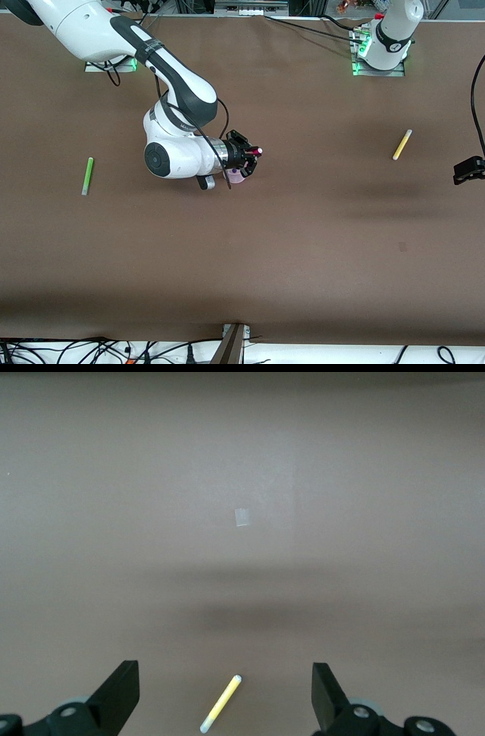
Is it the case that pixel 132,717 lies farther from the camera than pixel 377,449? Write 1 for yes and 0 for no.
1
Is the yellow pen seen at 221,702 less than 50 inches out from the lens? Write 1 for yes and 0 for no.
1
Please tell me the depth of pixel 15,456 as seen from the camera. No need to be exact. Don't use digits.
Twenty inches.
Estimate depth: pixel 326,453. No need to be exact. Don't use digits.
Twenty inches.
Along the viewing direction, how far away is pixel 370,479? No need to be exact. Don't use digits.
Twenty inches.
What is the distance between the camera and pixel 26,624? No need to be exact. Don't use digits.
Twenty-two inches.
